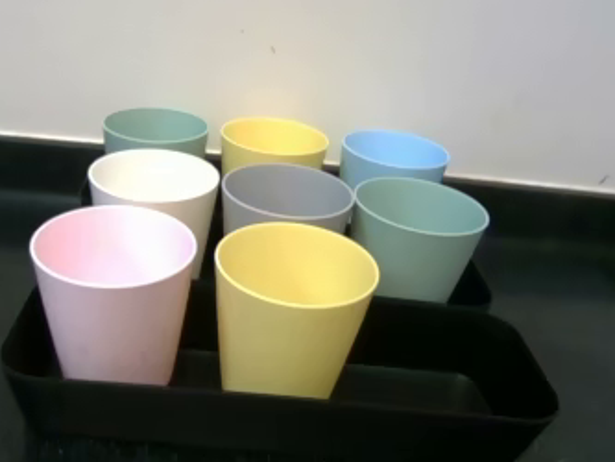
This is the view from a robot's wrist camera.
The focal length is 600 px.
The pink cup seen at (111, 252) appears at a camera distance of 318 millimetres.
The yellow cup seen at (296, 272) is approximately 65 millimetres in width.
Between the black tray seen at (423, 374) and the pink cup seen at (111, 252), the distance is 194 millimetres.
